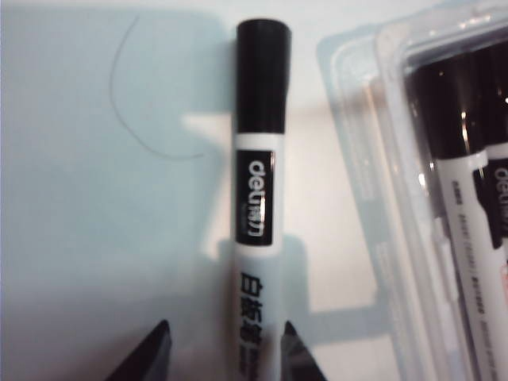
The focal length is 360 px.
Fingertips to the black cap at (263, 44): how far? 7.9 cm
